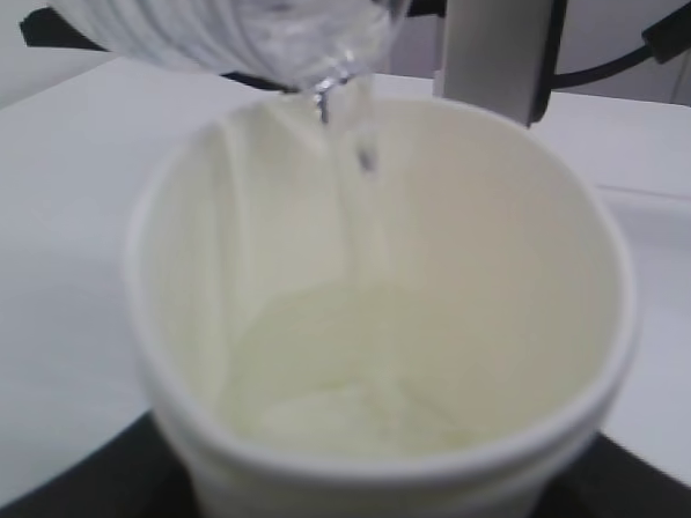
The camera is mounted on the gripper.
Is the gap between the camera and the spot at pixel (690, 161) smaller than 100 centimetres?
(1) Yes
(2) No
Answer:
(1) Yes
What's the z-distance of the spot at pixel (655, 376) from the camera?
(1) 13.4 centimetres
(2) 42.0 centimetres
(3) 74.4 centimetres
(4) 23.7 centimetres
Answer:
(4) 23.7 centimetres
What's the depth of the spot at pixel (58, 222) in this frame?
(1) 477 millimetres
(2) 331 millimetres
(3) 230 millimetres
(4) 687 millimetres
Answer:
(2) 331 millimetres
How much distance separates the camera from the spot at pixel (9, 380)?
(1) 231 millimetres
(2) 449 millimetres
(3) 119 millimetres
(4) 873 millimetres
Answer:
(1) 231 millimetres
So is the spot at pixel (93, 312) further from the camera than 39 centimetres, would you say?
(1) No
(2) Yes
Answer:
(1) No
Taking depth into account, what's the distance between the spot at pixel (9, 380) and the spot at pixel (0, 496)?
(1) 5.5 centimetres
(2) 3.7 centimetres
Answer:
(1) 5.5 centimetres
